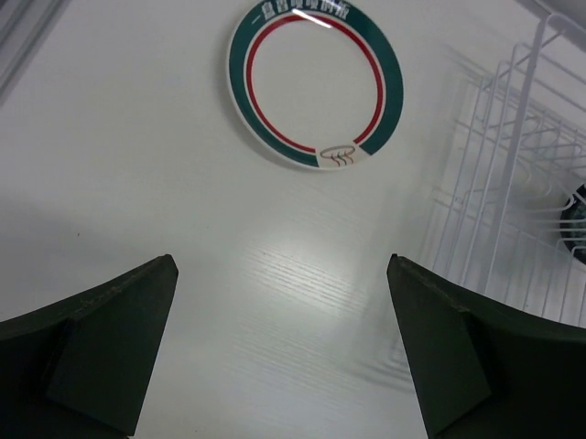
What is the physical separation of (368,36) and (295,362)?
37.0 centimetres

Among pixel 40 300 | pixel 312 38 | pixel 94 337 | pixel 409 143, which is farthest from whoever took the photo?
pixel 409 143

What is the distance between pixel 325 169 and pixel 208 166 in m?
0.118

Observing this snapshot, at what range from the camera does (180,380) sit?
326mm

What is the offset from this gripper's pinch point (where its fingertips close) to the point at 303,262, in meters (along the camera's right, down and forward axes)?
(0.014, 0.026, 0.222)

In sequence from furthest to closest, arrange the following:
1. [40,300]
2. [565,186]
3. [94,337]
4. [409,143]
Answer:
[565,186] → [409,143] → [40,300] → [94,337]

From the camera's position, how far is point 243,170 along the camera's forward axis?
36.3 cm

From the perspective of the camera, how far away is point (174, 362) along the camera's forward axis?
32.6 centimetres

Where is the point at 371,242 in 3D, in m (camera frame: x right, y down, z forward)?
(0.083, 0.025, 0.397)

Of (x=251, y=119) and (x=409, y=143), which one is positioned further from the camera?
(x=409, y=143)

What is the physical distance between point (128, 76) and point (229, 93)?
0.315 feet

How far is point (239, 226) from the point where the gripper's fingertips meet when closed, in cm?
21.3

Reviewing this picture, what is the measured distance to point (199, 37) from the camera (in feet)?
1.196

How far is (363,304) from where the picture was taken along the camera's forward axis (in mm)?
386

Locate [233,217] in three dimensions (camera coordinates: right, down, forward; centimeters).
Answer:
(-6.2, -0.3, 35.6)

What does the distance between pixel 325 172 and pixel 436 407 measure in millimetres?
305

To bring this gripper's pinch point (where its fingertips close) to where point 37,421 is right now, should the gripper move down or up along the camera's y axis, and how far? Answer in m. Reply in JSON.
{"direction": "down", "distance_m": 0.022}

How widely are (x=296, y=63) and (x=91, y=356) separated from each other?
14.50 inches

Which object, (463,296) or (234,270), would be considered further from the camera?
(234,270)

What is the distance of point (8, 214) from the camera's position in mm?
301

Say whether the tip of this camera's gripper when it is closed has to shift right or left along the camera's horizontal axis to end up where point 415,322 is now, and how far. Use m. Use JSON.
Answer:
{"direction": "right", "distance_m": 0.047}

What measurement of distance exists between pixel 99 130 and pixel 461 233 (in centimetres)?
40.6

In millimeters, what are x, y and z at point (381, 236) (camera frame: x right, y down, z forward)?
(95, 18, 401)

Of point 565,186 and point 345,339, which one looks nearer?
point 345,339

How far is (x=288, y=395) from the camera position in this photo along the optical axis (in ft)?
1.157

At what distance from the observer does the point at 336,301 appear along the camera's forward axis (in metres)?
0.377

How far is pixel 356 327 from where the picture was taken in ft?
1.248
